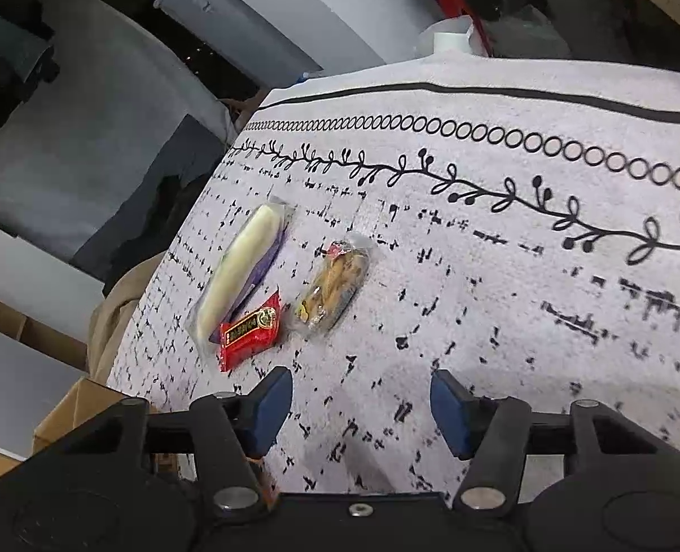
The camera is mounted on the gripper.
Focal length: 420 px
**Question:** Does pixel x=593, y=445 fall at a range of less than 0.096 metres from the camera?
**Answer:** Yes.

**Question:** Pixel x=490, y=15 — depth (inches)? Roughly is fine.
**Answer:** 21 inches.

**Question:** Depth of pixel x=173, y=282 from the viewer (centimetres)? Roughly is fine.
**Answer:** 45 centimetres.

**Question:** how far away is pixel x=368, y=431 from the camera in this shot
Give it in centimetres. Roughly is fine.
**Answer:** 19 centimetres.

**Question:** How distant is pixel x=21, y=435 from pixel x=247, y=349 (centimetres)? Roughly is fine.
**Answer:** 117 centimetres.

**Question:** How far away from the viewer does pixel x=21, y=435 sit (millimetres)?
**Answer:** 905 millimetres.

